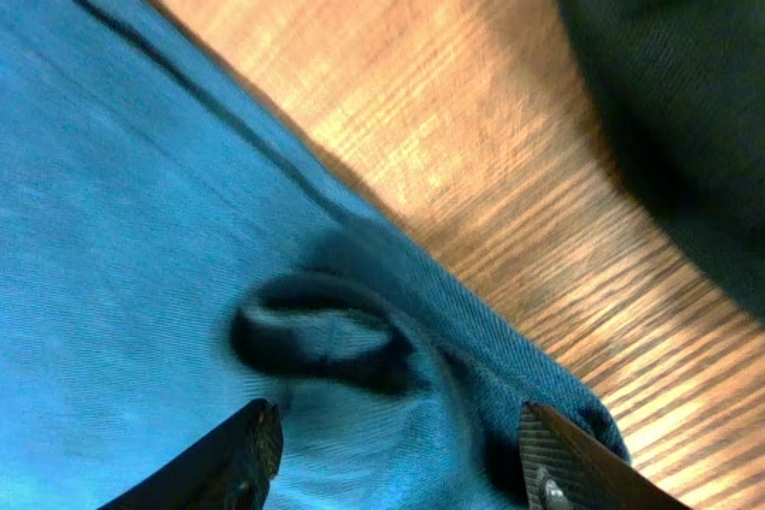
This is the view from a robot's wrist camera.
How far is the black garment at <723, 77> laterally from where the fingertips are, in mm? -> 56 right
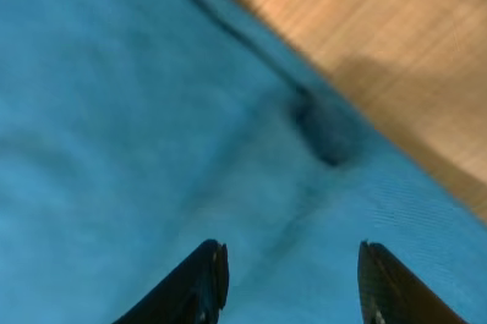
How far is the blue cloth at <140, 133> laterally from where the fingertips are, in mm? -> 69 left
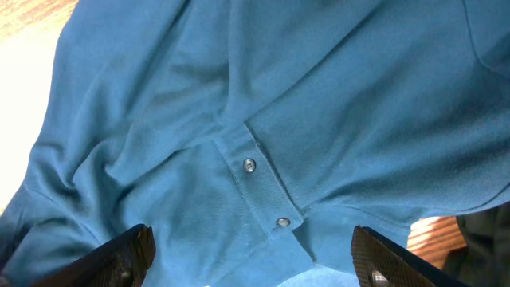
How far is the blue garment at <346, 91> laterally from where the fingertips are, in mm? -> 76 right
